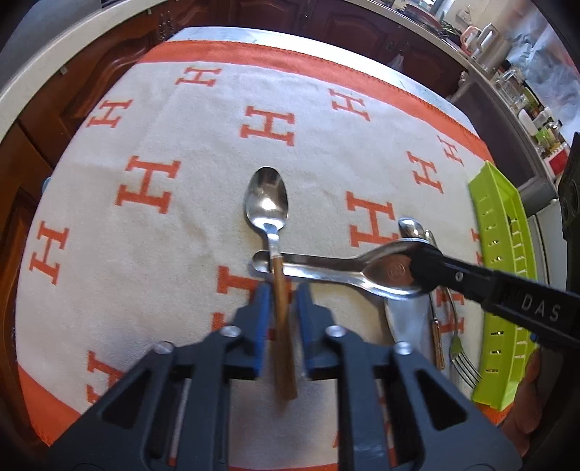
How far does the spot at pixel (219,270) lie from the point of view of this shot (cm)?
13 centimetres
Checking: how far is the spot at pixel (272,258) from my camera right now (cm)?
13 centimetres
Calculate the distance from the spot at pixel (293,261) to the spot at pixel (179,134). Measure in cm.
14 centimetres
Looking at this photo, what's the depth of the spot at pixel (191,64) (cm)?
20 centimetres
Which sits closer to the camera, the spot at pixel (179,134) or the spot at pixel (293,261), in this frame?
The spot at pixel (293,261)
